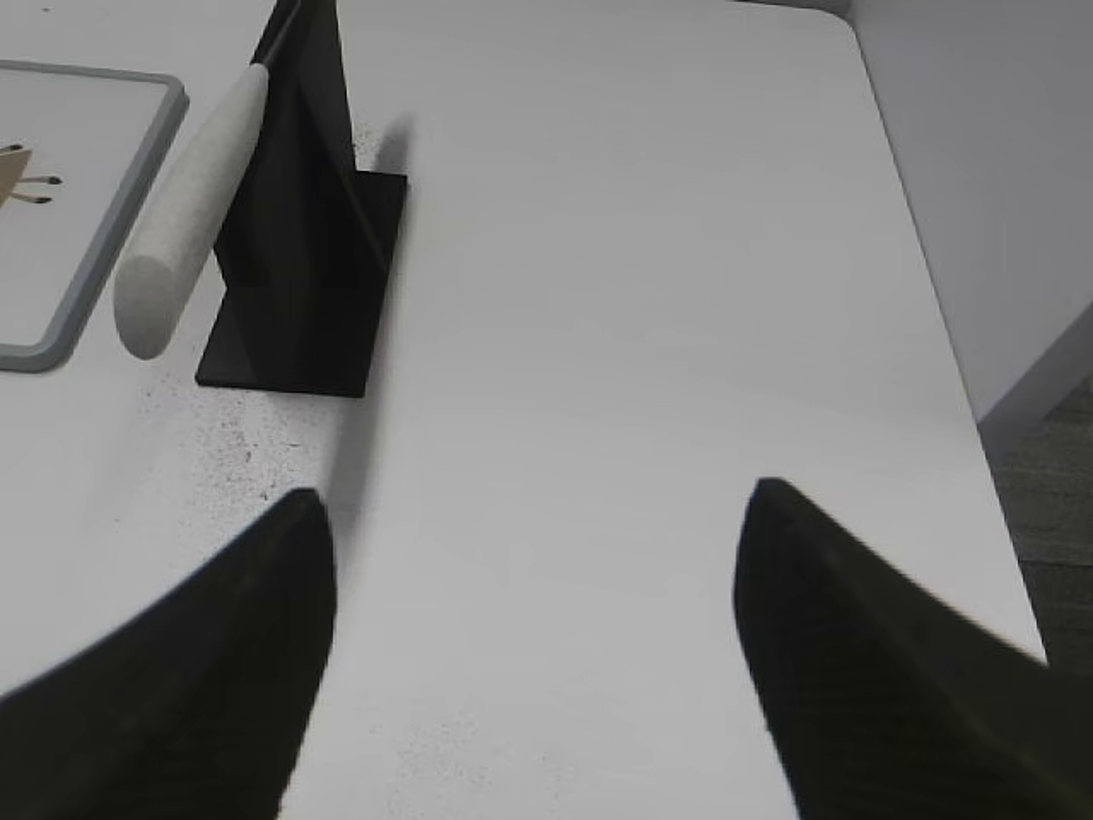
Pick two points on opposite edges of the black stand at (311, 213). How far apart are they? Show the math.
True size ≈ 16.7 cm
Edge pixels: (275, 389), (342, 70)
Size in pixels = √((342 - 275)² + (389 - 70)²) = 326 px
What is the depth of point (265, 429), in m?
0.39
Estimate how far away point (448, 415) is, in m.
0.40
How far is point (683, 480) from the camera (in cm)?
39.0
